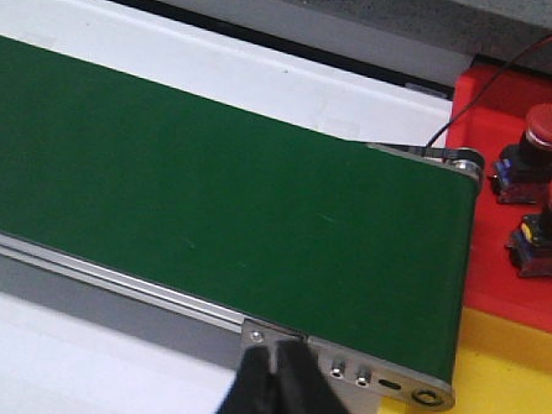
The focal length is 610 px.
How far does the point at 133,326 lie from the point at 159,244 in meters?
0.074

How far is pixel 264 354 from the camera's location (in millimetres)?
108

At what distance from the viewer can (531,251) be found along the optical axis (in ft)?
1.369

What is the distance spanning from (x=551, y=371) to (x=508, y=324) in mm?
45

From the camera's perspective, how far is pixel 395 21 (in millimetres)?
511

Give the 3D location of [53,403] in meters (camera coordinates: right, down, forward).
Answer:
(-0.126, 0.112, 0.343)

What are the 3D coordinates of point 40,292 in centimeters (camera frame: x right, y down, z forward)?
(-15.0, 5.4, 38.7)

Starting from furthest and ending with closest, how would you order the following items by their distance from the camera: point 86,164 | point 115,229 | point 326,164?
point 326,164 → point 86,164 → point 115,229

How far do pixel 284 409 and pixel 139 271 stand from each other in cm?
24.8

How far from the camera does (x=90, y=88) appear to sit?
1.336ft

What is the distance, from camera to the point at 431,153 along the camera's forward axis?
41.2 cm

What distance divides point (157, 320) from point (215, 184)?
9.5cm

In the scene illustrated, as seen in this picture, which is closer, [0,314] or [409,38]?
[0,314]

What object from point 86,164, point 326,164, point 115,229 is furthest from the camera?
point 326,164

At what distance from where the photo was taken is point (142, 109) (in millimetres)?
401

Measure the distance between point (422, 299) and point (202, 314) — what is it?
121 millimetres

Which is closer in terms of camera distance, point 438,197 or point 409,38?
point 438,197

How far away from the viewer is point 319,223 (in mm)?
361

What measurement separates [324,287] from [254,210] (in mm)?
64

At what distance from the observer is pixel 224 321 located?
0.325m

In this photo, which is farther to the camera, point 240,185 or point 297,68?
point 297,68

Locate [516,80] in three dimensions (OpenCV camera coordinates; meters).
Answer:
(0.202, -0.106, 0.522)

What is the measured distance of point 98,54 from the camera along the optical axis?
0.538 meters
